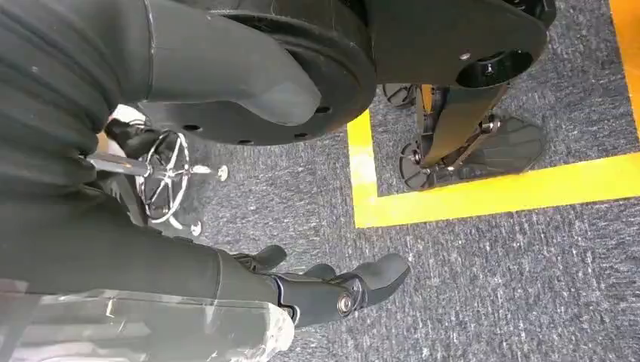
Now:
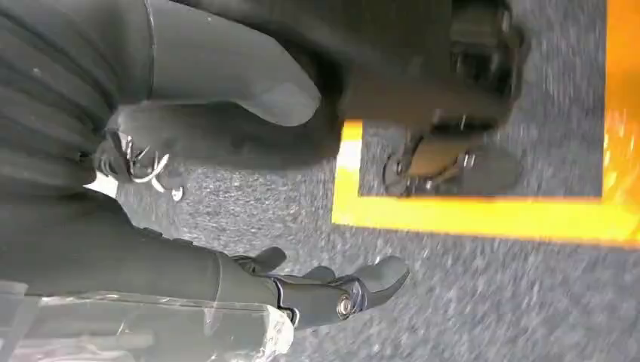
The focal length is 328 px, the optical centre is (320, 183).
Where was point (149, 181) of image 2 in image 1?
[166, 220]
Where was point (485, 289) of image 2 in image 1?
[532, 269]
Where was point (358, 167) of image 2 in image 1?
[373, 167]
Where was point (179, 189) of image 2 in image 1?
[197, 224]
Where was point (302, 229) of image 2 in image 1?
[326, 241]
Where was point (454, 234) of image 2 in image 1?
[487, 216]
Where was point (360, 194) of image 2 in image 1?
[379, 194]
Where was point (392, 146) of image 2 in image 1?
[405, 138]
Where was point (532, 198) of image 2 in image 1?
[563, 163]
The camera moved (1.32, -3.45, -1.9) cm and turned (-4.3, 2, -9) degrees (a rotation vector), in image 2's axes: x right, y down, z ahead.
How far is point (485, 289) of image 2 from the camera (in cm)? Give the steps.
Match in image 1: (532, 269)
Lens distortion: small
Corrected for the turn = (532, 269) rotated by (4.3, -2, 9) degrees = (499, 271)
Disparity in y = 271 - 289 = -18 px
Pixels from centre = 271 - 183 = 88 px
Depth = (focal length × move down - pixels from centre × move ahead) / disparity = (328 × (-3.45) - 88 × (-1.9)) / (-18) = (-1131.6 - (-167.2)) / (-18) = -964.4 / (-18) = 53.6 cm
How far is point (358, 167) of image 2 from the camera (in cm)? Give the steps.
Match in image 1: (373, 167)
Lens distortion: small
Corrected for the turn = (373, 167) rotated by (4.3, -2, 9) degrees = (365, 150)
Disparity in y = 150 - 167 = -17 px
Pixels from centre = 150 - 183 = -33 px
Depth = (focal length × move down - pixels from centre × move ahead) / disparity = (328 × (-3.45) - (-33) × (-1.9)) / (-17) = (-1131.6 - 62.7) / (-17) = -1194.3 / (-17) = 70.3 cm
